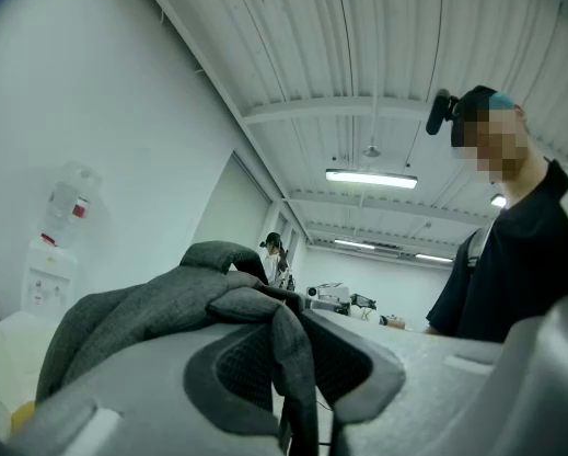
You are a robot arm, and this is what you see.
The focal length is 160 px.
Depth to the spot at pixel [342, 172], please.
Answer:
Approximately 194.1 cm.
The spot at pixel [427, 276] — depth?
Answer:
352.8 cm from the camera.
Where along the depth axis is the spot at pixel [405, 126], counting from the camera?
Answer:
Roughly 137.1 cm.
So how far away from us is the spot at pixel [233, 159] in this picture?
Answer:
The camera is 227.3 cm from the spot at pixel [233, 159].
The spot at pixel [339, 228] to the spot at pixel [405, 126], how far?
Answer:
Looks like 290.2 cm.
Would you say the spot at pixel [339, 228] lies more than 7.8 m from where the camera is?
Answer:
nope
